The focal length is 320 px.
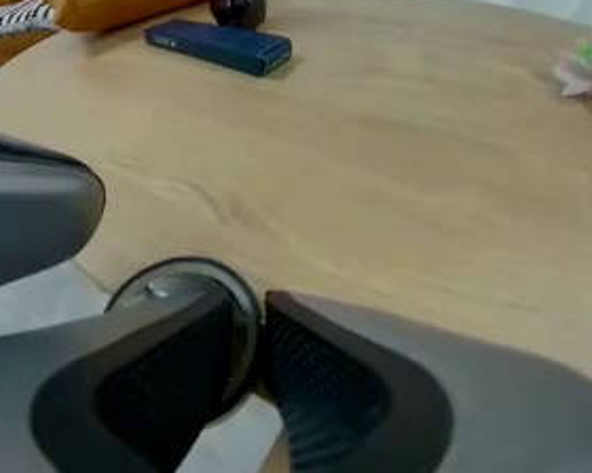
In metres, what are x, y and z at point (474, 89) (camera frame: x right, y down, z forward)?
(0.135, -0.099, 0.206)

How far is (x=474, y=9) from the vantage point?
31.4cm

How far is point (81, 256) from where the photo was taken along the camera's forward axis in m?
0.134

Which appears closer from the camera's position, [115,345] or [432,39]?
[115,345]

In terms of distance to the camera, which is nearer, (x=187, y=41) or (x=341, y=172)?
(x=341, y=172)

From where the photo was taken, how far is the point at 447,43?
0.254 m

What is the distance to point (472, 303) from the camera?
0.124m

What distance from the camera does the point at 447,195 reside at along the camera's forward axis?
6.04 inches

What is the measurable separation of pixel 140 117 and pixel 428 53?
0.244 m

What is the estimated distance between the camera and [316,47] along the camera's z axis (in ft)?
0.823

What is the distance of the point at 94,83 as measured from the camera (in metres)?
0.231

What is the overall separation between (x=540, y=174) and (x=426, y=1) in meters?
0.319

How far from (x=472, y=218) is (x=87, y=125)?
249mm

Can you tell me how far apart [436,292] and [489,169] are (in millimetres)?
82

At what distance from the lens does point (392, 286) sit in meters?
0.130

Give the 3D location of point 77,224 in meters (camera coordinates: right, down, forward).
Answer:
(-0.055, 0.000, 0.071)

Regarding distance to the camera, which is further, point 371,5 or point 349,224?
point 371,5

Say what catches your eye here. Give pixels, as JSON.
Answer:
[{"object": "round metal knob", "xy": [155, 288]}]
